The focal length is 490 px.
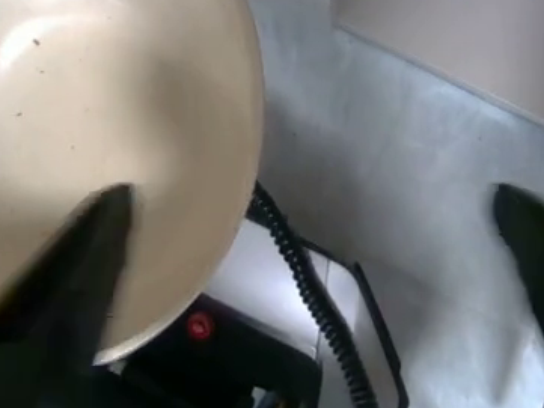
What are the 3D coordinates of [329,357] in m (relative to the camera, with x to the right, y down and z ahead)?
(0.056, 0.150, 0.481)

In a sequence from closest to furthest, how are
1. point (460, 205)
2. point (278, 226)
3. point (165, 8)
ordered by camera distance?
point (165, 8)
point (278, 226)
point (460, 205)

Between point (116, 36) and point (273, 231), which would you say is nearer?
point (116, 36)

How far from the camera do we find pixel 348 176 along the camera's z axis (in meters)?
0.718

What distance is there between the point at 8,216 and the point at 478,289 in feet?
2.179

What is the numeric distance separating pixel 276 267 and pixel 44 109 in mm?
335

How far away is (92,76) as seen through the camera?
0.170m

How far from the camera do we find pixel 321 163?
722 mm

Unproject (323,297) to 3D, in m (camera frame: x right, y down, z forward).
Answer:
(0.049, 0.090, 0.473)

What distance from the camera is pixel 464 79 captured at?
1.865 ft

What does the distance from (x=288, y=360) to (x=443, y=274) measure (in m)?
0.317

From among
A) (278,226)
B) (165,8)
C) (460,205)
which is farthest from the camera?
(460,205)

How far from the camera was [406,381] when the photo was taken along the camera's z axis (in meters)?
0.714

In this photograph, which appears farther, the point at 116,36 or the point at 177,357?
the point at 177,357

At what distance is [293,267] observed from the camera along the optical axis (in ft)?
1.551

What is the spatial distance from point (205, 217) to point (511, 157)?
2.096 ft

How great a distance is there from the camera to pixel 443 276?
0.705 meters

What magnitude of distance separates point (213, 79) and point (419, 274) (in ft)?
2.018

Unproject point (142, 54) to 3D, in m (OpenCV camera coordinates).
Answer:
(-0.043, -0.050, 0.166)

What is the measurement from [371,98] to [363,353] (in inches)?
14.95

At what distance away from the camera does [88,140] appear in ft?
0.573

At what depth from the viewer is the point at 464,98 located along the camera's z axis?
2.278 ft

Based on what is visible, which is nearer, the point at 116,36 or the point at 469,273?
the point at 116,36
